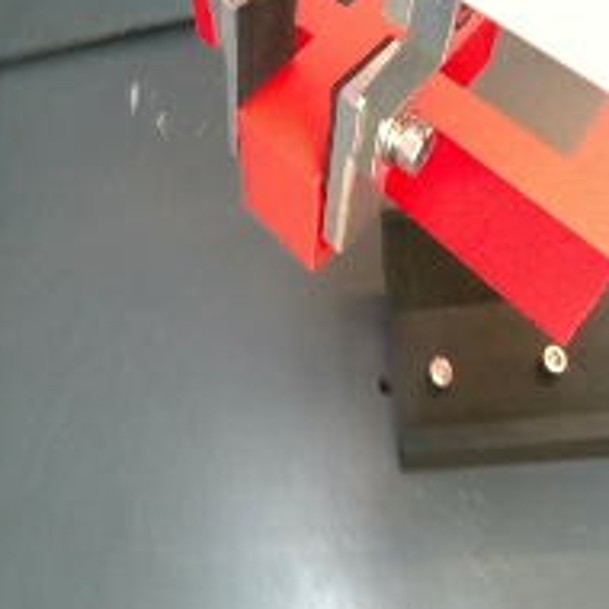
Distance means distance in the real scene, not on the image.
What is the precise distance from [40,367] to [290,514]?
16.0 cm

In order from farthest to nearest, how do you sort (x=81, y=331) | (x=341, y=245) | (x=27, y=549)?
(x=81, y=331) > (x=27, y=549) > (x=341, y=245)

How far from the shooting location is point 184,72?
0.331 m

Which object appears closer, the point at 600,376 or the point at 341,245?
the point at 341,245

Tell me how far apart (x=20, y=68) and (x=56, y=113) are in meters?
0.052

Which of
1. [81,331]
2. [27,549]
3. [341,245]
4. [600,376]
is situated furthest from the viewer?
[81,331]

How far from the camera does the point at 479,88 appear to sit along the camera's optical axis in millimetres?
295

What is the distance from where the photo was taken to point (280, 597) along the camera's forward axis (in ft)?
0.776

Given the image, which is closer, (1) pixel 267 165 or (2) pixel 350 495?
(1) pixel 267 165

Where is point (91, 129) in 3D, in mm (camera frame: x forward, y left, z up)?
(329, 145, 89)

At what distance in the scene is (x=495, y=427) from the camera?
0.198 meters

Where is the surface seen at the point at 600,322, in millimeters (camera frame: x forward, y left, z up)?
(244, -138, -6)

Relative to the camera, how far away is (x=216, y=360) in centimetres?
27.2

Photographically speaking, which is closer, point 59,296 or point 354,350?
point 354,350

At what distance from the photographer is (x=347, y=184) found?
0.413ft

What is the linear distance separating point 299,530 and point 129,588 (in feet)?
0.286

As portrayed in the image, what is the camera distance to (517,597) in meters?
0.225

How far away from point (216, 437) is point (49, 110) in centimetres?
22.0

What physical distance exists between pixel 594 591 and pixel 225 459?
168mm

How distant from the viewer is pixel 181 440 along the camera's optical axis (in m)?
0.262

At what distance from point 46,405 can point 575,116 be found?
1.050 ft

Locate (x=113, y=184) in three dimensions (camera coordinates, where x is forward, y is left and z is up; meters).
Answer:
(0.314, 0.123, 0.058)

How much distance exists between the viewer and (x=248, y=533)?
24.6 cm
